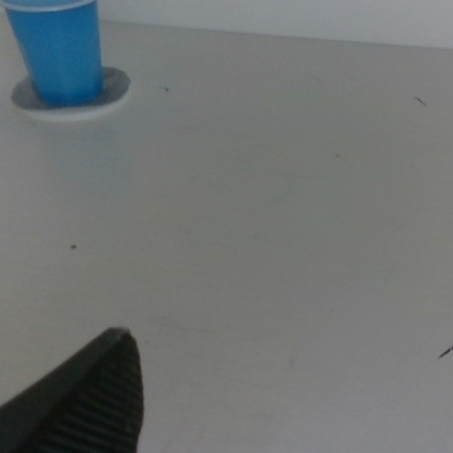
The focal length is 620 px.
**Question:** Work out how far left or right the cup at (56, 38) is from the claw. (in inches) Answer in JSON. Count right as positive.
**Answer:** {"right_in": -7.2}

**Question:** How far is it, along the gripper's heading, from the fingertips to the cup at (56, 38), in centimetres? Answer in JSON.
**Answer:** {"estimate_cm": 36.0}

